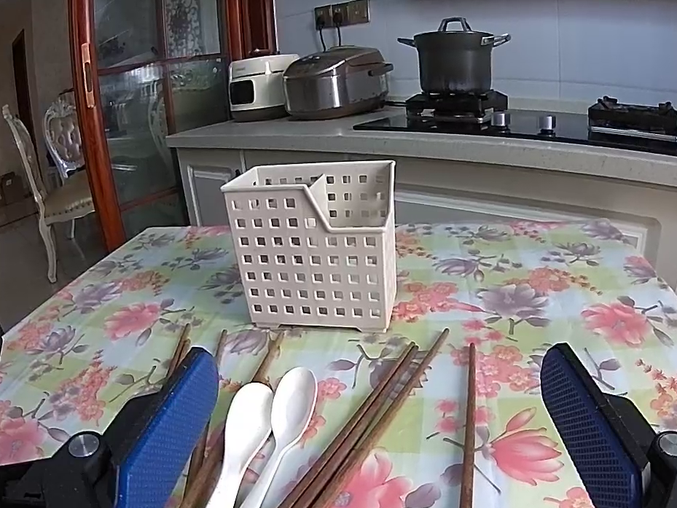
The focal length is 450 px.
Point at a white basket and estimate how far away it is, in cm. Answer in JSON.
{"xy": [310, 228], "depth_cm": 39.1}
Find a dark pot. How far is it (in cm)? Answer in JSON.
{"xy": [452, 57], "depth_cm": 103.3}
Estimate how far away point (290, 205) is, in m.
0.39
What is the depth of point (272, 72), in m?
1.42
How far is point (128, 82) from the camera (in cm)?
140.0
